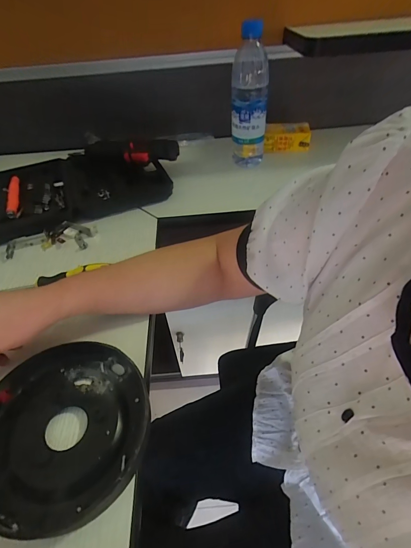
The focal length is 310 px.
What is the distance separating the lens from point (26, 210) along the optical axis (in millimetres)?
525

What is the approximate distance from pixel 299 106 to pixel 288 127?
4.4cm

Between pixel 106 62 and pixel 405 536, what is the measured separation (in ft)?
2.507

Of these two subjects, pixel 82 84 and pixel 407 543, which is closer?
pixel 407 543

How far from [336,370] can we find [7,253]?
1.523ft

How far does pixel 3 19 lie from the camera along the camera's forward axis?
51.3 cm

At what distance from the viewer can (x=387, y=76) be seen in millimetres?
633

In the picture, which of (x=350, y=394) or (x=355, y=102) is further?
(x=355, y=102)

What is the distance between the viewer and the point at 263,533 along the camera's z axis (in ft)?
1.402

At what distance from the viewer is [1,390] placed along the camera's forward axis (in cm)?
29.6

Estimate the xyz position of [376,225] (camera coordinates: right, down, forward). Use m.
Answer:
(0.138, -0.039, 0.246)

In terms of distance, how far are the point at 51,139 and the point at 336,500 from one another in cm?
82.8

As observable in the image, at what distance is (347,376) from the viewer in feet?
0.840

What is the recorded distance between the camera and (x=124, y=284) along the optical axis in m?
0.338

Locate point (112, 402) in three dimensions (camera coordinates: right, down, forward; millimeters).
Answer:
(-90, 124, 295)

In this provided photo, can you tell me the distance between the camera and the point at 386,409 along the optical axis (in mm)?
223

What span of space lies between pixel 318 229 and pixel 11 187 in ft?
1.842

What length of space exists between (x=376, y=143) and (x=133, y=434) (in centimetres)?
32.0

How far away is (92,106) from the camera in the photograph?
0.634 meters

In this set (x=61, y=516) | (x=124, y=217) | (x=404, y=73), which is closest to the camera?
(x=61, y=516)

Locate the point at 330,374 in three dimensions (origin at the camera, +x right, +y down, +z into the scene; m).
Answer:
(0.108, 0.087, 0.265)

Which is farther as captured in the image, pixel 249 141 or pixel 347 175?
pixel 249 141

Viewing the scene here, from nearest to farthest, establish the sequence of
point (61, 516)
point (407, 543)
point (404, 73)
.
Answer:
point (407, 543), point (61, 516), point (404, 73)
